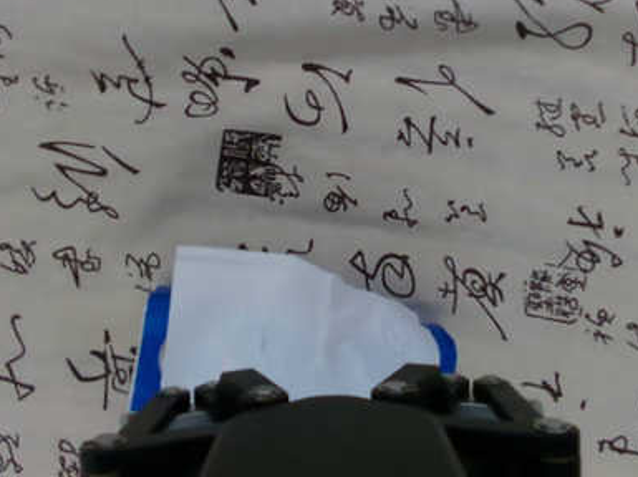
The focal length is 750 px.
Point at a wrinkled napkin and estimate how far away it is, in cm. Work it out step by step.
Position in the image: (279, 328)
Endpoints: (169, 313), (435, 343)
Span in the image = sqrt((435 - 169)**2 + (343 - 313)**2) = 268 px
Actual span ~ 11.6 cm
Depth = focal length * actual span / span in the image = 750 * 11.6 / 268 = 32.5 cm
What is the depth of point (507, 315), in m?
0.374
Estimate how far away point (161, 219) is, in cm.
35.9
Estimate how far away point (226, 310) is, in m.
0.312
